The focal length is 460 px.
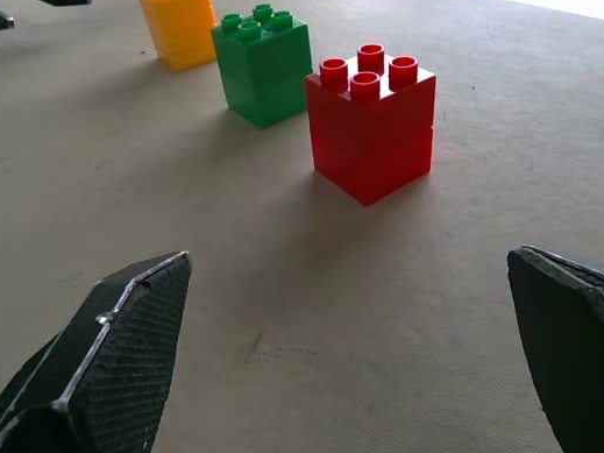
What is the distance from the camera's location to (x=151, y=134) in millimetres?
218

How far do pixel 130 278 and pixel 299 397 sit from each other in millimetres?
56

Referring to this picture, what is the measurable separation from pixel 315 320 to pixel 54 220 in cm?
11.4

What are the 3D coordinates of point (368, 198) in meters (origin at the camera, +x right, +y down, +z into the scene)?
(0.023, -0.010, 0.161)

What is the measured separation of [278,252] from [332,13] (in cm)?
21.6

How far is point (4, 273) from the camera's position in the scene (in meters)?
0.16

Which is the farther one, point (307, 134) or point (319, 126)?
point (307, 134)

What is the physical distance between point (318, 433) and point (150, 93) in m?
0.21

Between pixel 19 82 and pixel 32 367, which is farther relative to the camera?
pixel 19 82

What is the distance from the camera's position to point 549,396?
8.1 centimetres

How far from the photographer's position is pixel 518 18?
262 mm

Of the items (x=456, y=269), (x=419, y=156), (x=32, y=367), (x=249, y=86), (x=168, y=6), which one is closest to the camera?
(x=32, y=367)

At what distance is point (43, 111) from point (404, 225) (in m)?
0.21

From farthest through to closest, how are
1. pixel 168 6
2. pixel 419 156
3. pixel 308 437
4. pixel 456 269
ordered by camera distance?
pixel 168 6
pixel 419 156
pixel 456 269
pixel 308 437

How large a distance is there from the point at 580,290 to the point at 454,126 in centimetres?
13.2

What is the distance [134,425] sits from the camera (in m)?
0.07

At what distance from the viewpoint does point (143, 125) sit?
8.89 inches

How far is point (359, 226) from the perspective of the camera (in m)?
0.16

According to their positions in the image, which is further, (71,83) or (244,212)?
(71,83)

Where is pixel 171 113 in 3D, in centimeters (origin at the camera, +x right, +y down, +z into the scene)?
(-6.5, -5.7, 23.1)

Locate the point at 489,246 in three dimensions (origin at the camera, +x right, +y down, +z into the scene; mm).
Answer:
(58, 6, 140)

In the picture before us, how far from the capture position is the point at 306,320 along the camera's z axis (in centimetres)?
13.0

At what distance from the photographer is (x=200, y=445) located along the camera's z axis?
0.11 m
